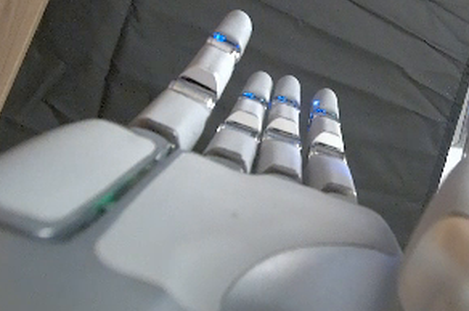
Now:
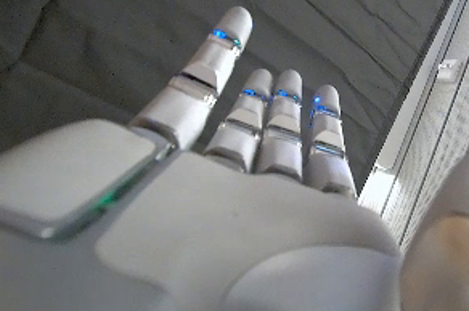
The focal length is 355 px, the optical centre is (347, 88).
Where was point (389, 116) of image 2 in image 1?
[456, 101]
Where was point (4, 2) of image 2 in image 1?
[70, 80]
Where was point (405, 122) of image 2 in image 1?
hidden
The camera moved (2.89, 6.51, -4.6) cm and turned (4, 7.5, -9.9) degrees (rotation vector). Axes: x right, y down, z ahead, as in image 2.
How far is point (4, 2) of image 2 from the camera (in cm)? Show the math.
Match in image 1: (70, 80)
Lens distortion: small, but non-square pixels can throw off triangulation
Depth ≈ 53.0 cm
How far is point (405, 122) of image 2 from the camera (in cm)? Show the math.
Match in image 1: hidden, so can't triangulate
Depth ≈ 215.6 cm
